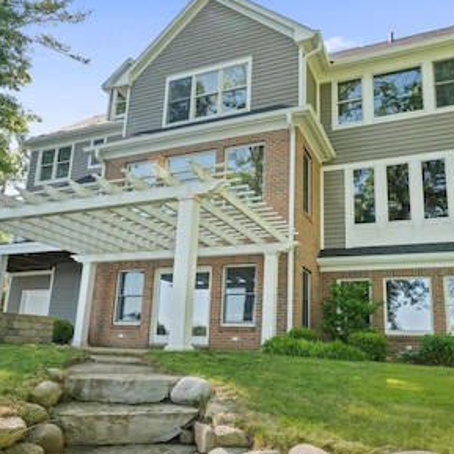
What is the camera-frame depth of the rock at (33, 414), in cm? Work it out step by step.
Edge pixels: (18, 414), (49, 414)
True size across the view ≈ 26.8 cm
Apparent size = 49 − 18 = 31 px
Focal length ≈ 450 px
Distance from the camera = focal length × true size / apparent size = 450 × 26.8 / 31 = 389.0 cm
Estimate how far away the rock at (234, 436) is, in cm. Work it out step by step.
Edge pixels: (215, 436), (249, 437)
True size across the view ≈ 27.0 cm
Apparent size = √((249 − 215)² + (437 − 436)²) = 34 px
Distance from the camera = focal length × true size / apparent size = 450 × 27.0 / 34 = 357.4 cm
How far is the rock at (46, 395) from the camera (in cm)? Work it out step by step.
Edge pixels: (30, 393), (62, 393)
True size across the view ≈ 30.7 cm
Apparent size = 62 − 30 = 32 px
Distance from the camera = focal length × true size / apparent size = 450 × 30.7 / 32 = 431.7 cm
